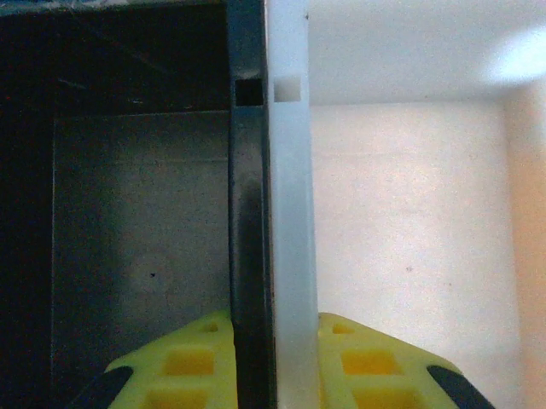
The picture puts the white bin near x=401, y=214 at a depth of 155 mm.
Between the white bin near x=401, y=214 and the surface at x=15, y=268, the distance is 170 mm.
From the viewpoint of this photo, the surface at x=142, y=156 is 161 mm away.
